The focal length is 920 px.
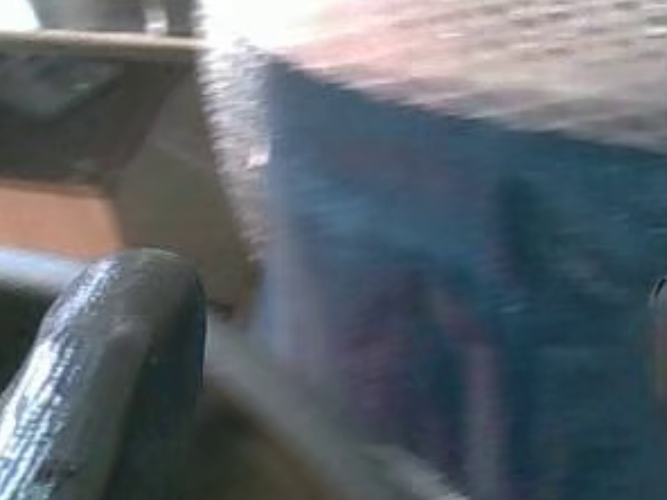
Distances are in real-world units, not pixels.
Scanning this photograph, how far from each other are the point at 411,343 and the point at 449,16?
12.5 centimetres

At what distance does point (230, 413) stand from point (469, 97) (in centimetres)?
10.2

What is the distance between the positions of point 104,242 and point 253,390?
0.32m

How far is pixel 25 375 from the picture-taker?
0.238 ft

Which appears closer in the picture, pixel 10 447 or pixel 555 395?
pixel 10 447

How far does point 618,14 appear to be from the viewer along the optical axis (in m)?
0.18

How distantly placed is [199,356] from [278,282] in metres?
0.27

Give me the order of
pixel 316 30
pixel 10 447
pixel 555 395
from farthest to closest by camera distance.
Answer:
pixel 555 395 → pixel 316 30 → pixel 10 447

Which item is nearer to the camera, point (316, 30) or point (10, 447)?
point (10, 447)

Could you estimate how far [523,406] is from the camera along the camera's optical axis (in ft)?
0.94

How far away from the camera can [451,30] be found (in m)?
0.20

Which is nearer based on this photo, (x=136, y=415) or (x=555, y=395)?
(x=136, y=415)

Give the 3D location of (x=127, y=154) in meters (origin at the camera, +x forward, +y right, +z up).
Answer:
(0.417, -0.094, 0.044)

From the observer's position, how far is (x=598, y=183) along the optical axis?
0.728 ft

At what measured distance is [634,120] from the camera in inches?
8.03

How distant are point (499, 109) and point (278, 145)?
0.335 feet

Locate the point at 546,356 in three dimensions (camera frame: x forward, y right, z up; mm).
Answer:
(268, 62, -31)

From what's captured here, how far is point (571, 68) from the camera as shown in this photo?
200mm

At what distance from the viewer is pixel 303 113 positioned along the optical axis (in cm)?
26.6

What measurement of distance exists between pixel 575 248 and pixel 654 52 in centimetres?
6.5

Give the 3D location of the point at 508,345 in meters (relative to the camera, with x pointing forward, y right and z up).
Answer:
(0.273, 0.052, -0.028)

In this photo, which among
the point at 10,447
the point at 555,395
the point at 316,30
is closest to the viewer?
the point at 10,447

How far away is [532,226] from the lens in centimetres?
24.0
